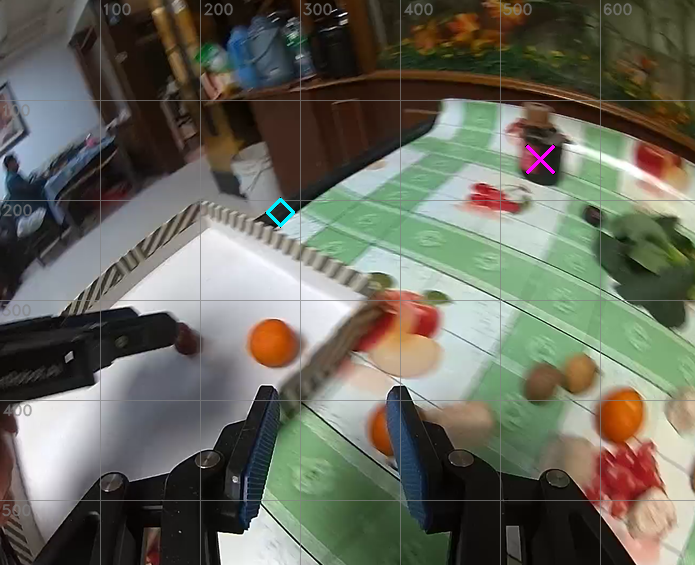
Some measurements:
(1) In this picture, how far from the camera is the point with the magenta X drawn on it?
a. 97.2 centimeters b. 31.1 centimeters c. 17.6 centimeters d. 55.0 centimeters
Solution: b.
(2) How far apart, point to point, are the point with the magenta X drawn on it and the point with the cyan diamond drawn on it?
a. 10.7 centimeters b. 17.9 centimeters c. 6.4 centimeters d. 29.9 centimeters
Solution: d.
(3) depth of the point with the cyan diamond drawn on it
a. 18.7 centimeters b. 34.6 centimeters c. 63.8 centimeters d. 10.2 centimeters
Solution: b.
